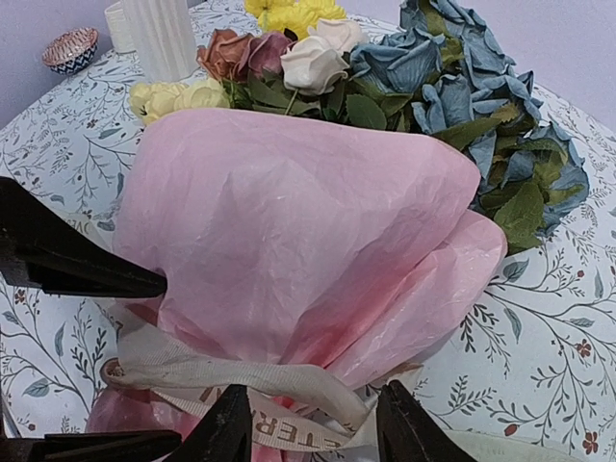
Distance of the surface at x=110, y=145 from the lens? Measure in cm.

31.7 cm

Need to know how much deeper the surface at x=515, y=345 is than the surface at x=409, y=332. Measure in cm.

4.2 cm

what is distance between the surface at x=425, y=191 and the surface at x=474, y=143
Measure in cm.

8.2 cm

Which is nearest the camera out of the surface at x=474, y=143 and the surface at x=425, y=191?

The surface at x=425, y=191

Give the depth of the surface at x=488, y=45 relative to the camera. Measure in cm.

19.0 cm

What's the length of the vector from the surface at x=488, y=45 to the surface at x=409, y=332? Measure in cm.

20.6 cm

Quick check: how far is the surface at x=110, y=145 from the surface at x=515, y=345? Measure in cm.

43.0 cm

